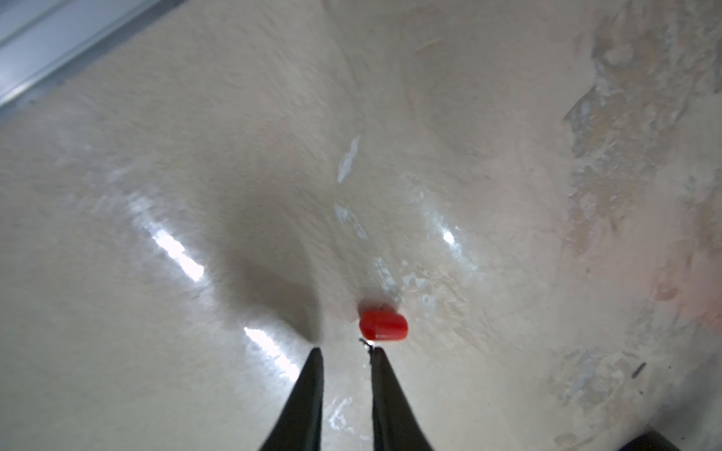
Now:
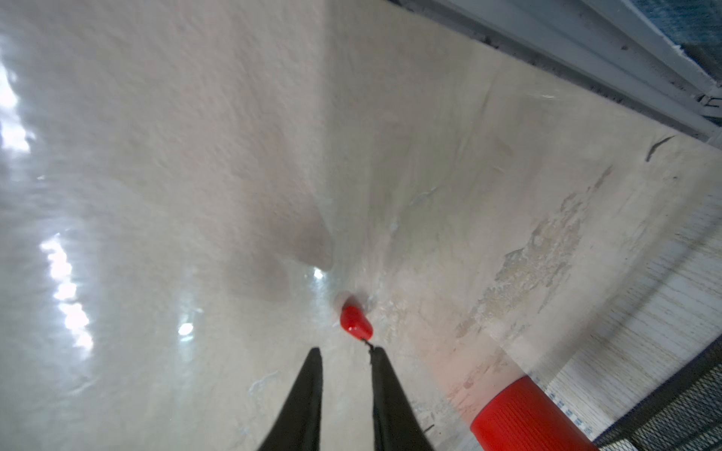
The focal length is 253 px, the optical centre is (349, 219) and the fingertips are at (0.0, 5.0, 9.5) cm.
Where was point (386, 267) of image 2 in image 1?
[374, 252]
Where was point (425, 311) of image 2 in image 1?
[484, 258]
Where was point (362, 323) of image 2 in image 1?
[388, 322]
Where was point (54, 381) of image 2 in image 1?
out of view
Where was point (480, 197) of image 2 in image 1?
[437, 94]
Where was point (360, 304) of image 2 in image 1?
[381, 301]
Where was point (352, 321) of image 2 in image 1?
[369, 328]
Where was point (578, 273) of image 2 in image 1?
out of view
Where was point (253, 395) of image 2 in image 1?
[340, 428]
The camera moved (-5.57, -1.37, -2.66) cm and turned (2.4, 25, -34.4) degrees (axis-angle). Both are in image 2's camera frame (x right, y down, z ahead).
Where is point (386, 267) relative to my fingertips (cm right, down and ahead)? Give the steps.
Same point in image 1: (374, 252)
Lens distortion: small
Without the rotation = (374, 252) rotated by (-2.4, -25, 34.4) degrees = (238, 240)
Shift in x = 238 - 386 = -148 px
Pixels from centre = 238 - 349 = -111 px
Depth = (focal length * move right - pixels from centre * move ahead) / shift = (253 * (-5.57) - (-111) * (-2.66)) / (-148) = (-1409.21 - 295.26) / (-148) = -1704.47 / (-148) = 11.5 cm
Right of the camera = (x - centre x) * depth / focal length = (386 - 349) * 11.5 / 253 = 1.7 cm
Down from the camera = (y - centre y) * depth / focal length = (267 - 219) * 11.5 / 253 = 2.2 cm
From the fingertips = (right, down, depth) - fingertips = (1.7, 2.2, 11.5) - (0.0, 5.0, 9.5) = (1.7, -2.8, 2.0) cm
Between the fingers? no
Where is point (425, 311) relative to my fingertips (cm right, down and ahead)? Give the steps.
Same point in image 1: (484, 258)
Lens distortion: small
Without the rotation = (484, 258) rotated by (-2.4, -25, 34.4) degrees = (326, 297)
Shift in x = 326 - 425 = -99 px
Pixels from centre = 326 - 349 = -23 px
Depth = (focal length * move right - pixels from centre * move ahead) / shift = (253 * (-5.57) - (-23) * (-2.66)) / (-99) = (-1409.21 - 61.18) / (-99) = -1470.39 / (-99) = 14.9 cm
Right of the camera ~ 4.5 cm
Down from the camera ~ 5.0 cm
From the fingertips = (right, down, depth) - fingertips = (4.5, 5.0, 14.9) - (0.0, 5.0, 9.5) = (4.5, 0.0, 5.4) cm
Between the fingers? no
